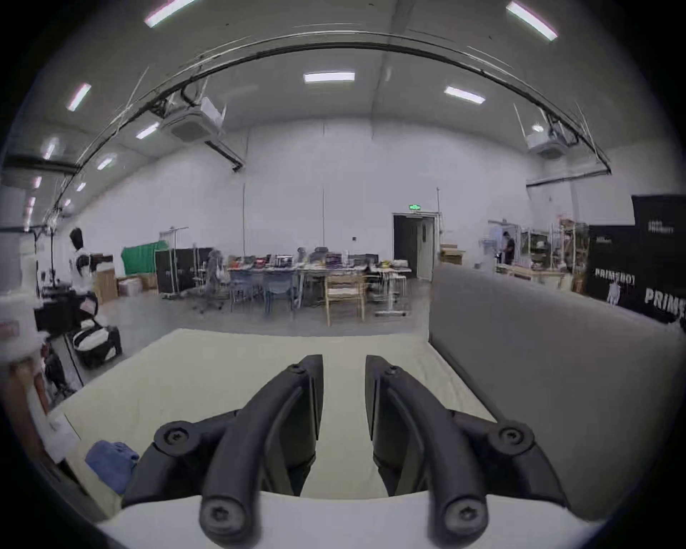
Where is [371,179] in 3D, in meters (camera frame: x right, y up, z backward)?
(0.891, 2.920, -5.795)

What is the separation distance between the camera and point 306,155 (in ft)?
18.531

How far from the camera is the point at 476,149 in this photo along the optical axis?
5627mm

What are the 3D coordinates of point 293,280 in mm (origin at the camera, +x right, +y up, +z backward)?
(-789, -95, -3219)

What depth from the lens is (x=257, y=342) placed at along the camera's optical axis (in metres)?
1.244

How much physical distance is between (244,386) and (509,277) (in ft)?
3.827

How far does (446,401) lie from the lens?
0.648 m

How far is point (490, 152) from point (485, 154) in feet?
1.121

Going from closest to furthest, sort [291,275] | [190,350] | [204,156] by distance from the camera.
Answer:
[190,350] → [291,275] → [204,156]

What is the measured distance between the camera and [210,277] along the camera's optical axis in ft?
10.999

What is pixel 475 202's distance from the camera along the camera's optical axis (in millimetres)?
5935

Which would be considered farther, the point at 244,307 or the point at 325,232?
the point at 325,232

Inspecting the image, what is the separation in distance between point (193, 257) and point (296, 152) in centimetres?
448.7

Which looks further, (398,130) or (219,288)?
(398,130)

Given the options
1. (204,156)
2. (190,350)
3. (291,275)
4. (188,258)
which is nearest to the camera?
(190,350)

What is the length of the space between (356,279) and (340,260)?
1067 millimetres

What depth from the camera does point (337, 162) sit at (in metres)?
5.697

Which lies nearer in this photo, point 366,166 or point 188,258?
point 188,258

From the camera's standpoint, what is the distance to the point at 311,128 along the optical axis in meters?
5.523

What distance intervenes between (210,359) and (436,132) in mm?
8251

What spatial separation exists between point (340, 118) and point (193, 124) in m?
4.928

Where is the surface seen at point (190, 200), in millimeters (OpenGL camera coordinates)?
(-5516, 2700, -5711)

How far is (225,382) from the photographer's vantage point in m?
0.786
